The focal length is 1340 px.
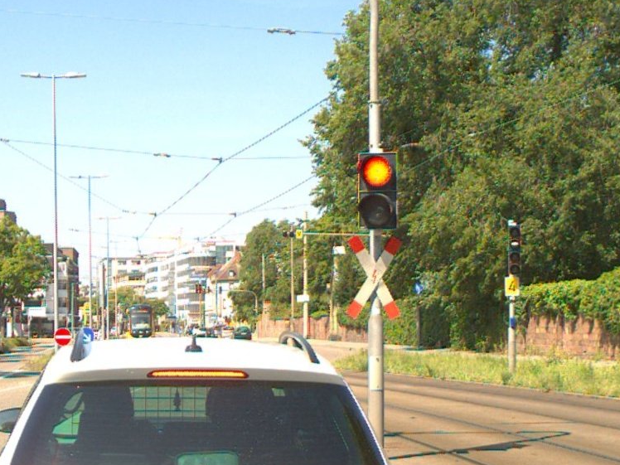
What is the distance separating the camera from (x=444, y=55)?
56689mm

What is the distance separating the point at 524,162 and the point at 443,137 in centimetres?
426

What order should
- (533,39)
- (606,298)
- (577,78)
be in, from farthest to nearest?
1. (533,39)
2. (577,78)
3. (606,298)

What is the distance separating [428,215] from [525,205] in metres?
3.74

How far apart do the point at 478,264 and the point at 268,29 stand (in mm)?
35804

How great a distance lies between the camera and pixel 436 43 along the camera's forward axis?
56619 millimetres

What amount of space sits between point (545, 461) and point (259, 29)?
9.71 m

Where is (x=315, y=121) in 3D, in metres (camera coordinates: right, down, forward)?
(0.20, -4.69, 60.45)

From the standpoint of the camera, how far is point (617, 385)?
24.2 meters

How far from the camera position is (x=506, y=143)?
182 feet

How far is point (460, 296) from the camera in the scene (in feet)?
184

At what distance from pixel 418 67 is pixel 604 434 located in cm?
4128

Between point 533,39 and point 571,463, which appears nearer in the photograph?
point 571,463

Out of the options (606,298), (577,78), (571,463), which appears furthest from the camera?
(577,78)

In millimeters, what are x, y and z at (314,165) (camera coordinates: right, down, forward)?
(166, -2898, 61494)

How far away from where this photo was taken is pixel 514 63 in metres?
55.0

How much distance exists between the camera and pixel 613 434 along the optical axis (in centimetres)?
1650

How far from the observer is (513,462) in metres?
13.4

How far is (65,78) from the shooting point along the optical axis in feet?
160

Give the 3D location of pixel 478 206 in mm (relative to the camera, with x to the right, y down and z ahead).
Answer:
(6511, -915, 53356)

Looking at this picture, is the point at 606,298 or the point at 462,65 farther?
the point at 462,65

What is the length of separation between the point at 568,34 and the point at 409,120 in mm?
7762

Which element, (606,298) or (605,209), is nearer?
(606,298)
